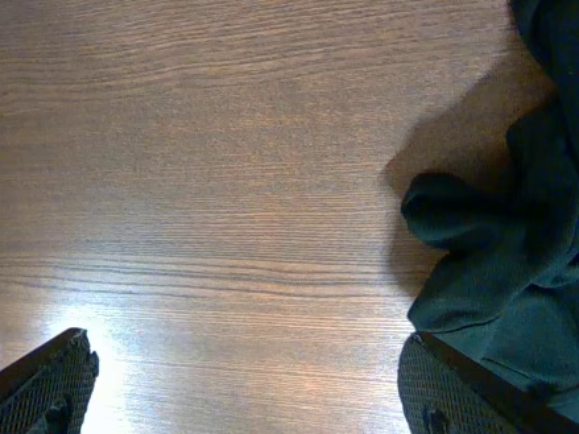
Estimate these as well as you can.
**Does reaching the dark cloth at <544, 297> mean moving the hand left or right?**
right

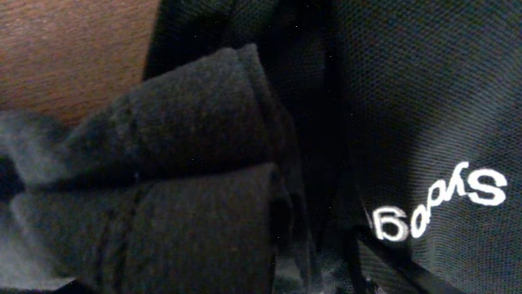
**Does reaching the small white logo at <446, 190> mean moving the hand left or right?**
right

